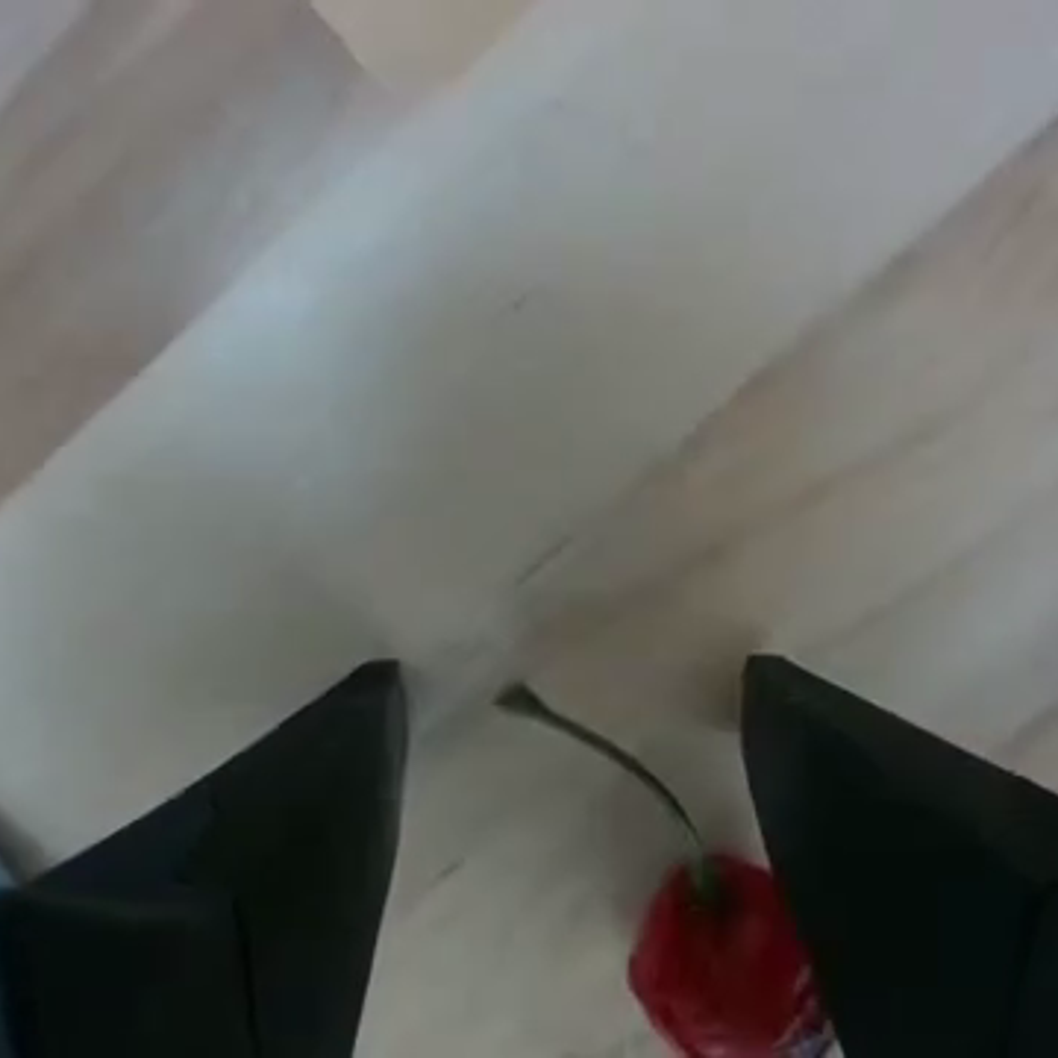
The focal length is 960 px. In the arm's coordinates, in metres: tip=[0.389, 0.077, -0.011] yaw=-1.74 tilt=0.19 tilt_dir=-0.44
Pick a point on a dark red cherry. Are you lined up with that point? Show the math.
Dark red cherry: at (730, 956)
Spot straight below the gripper: (565, 703)
Offset right in the image ≈ 0.018 m
Offset up in the image ≈ -0.027 m
Image right, in the arm's axes = (cos(yaw), sin(yaw)) = (cos(-1.74), sin(-1.74)) = (-0.168, -0.986)
Image up, in the arm's axes = (-sin(yaw), cos(yaw)) = (0.986, -0.168)
Move = offset right * image right + offset up * image up = 0.018 * (-0.168, -0.986) + (-0.027) * (0.986, -0.168) = (-0.030, -0.013) m
Target = tip + move = (0.389, 0.077) + (-0.030, -0.013) = (0.359, 0.064) m
Length of the move = sqrt((-0.030)^2 + (-0.013)^2) = 0.033 m
Lined up (within 0.02 m)? 0.033 >= 0.02, so no
